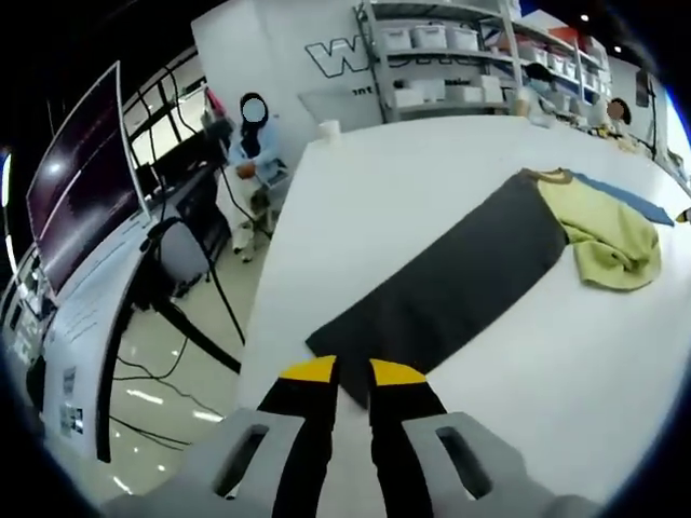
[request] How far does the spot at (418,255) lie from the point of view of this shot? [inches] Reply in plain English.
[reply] From the lens, the spot at (418,255) is about 9.7 in away.
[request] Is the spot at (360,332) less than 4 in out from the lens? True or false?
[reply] false
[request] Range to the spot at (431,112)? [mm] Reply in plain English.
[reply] Along the camera's viewing axis, the spot at (431,112) is 2072 mm out.
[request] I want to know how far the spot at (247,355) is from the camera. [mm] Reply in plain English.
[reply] From where the picture was taken, the spot at (247,355) is about 199 mm away.
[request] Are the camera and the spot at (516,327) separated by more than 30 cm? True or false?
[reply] false
